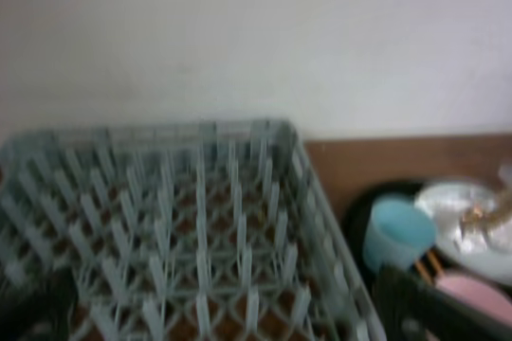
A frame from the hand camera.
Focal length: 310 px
With 12 o'clock as straight ahead, which is closer to the direction of the rack near 170,218 for a viewer in front of the camera looking back at it: 9 o'clock or 3 o'clock?
A: 3 o'clock B: 9 o'clock
A
If an object sitting exactly at the photo's centre swapped places with the blue cup near 397,232, which way would that object move, right or left?
A: right B: left
A
To grab the blue cup near 397,232, should the operator jog the gripper to the right or left, as seen in the camera image?
A: left B: right
B
Suppose the robot wants the rack near 170,218 to leave its view as fast as possible. Should it rotate the camera right or left?
A: left B: right
B
